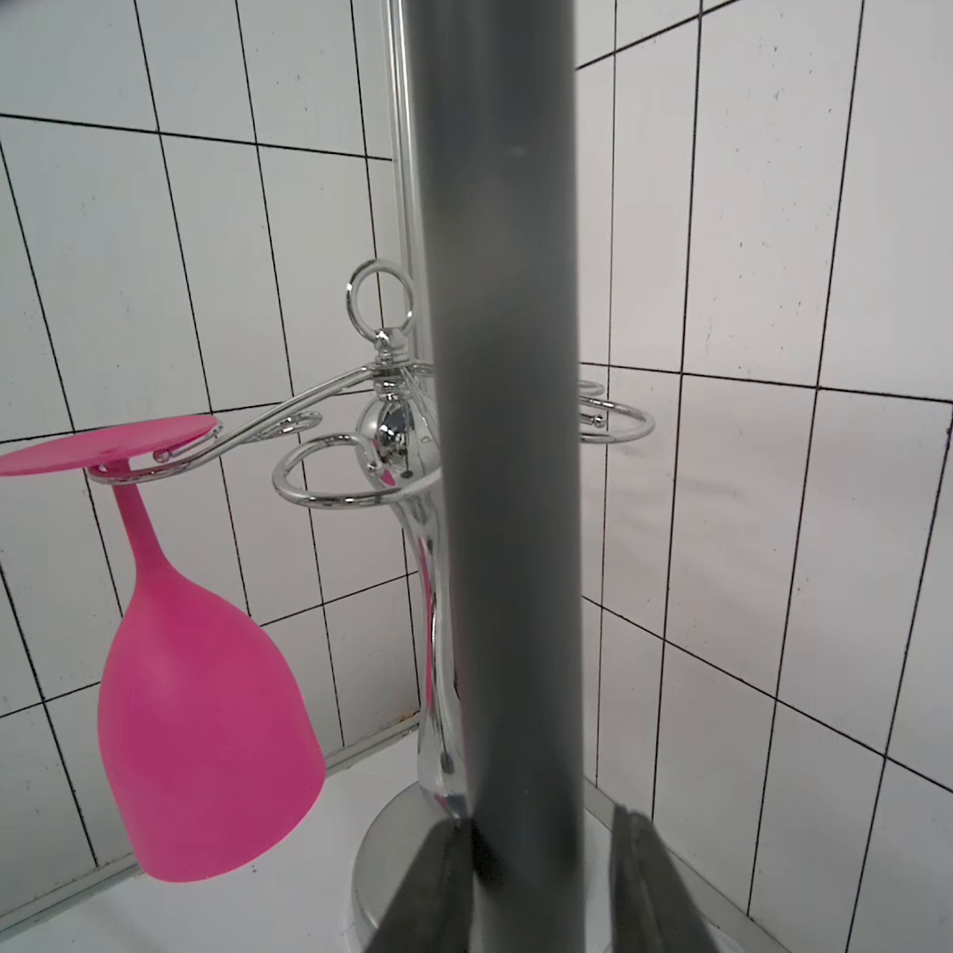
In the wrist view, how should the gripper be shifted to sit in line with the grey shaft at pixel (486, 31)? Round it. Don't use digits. left by one centimetre / up by ten centimetres
